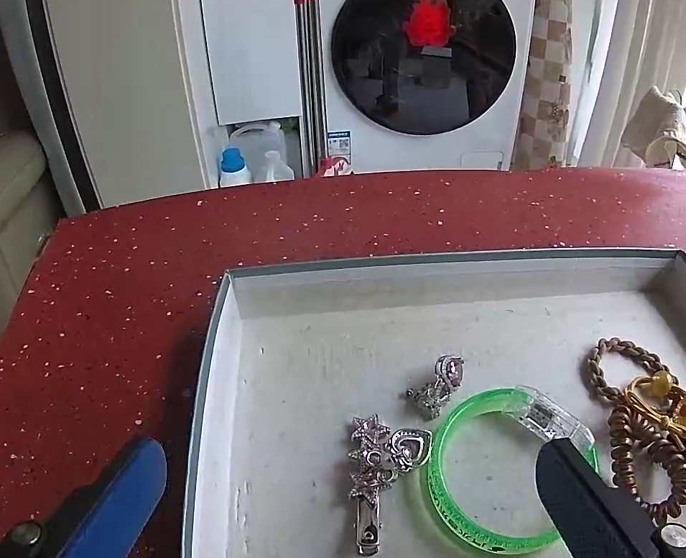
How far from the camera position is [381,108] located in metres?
1.12

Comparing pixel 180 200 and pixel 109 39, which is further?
pixel 109 39

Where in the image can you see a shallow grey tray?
(218, 367)

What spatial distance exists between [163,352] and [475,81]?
1.14 meters

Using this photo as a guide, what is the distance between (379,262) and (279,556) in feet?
0.48

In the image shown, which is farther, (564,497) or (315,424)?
(315,424)

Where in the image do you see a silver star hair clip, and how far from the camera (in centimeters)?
(369, 474), 16.7 centimeters

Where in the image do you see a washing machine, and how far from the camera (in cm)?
(423,36), 99.6 cm

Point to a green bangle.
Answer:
(488,471)

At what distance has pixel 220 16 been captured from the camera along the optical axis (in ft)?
3.05

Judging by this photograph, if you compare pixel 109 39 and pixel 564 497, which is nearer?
pixel 564 497

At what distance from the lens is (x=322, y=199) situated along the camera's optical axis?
34.0 centimetres

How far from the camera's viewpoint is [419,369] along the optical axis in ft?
0.71

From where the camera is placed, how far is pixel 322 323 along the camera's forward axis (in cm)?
23.9

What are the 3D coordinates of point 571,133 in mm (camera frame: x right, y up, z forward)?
(755, 498, 1285)

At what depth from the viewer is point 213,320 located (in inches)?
7.89

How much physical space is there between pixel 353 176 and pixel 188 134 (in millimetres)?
596

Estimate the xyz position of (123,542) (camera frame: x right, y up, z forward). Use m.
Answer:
(-0.049, -0.057, 0.076)

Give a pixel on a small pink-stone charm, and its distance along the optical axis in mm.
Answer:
(437, 381), 195 mm

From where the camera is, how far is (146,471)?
94mm

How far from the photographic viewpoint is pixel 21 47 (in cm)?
61.7

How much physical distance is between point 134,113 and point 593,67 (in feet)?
4.46
